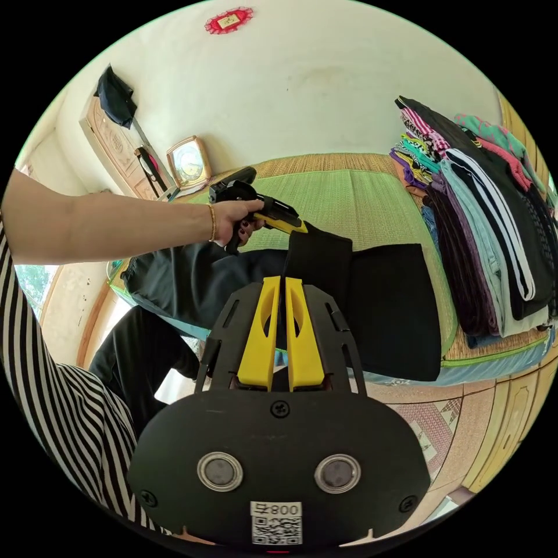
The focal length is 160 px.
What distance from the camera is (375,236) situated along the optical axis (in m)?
0.364

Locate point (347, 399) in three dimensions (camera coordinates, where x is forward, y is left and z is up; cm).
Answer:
(4.6, -2.3, -4.0)

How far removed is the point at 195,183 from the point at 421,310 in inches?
53.83

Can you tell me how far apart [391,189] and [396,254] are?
33.1 centimetres

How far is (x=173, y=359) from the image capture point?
511mm

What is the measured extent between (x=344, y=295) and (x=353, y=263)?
8.9 centimetres

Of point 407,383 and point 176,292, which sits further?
point 176,292

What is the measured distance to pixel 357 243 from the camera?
0.366 metres

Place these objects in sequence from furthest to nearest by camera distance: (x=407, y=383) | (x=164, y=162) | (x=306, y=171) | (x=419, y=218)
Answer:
(x=164, y=162) → (x=306, y=171) → (x=419, y=218) → (x=407, y=383)

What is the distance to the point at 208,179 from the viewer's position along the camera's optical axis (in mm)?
904

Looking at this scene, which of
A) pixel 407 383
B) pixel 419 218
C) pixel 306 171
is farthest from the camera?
pixel 306 171

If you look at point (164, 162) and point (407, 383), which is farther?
point (164, 162)

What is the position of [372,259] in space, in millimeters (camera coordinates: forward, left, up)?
(326, -201, 54)

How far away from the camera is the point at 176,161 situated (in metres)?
0.833

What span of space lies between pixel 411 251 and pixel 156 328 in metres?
0.791

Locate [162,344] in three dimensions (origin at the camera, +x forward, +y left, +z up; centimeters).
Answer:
(45.9, 41.8, -21.1)

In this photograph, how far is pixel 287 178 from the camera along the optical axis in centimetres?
63.4

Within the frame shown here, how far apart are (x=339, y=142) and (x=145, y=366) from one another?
1.269 metres

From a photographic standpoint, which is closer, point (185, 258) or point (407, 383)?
point (407, 383)

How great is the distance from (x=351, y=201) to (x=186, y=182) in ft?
3.879

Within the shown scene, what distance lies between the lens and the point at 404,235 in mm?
345

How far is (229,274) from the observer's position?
0.397m

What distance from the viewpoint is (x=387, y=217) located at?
38.6cm
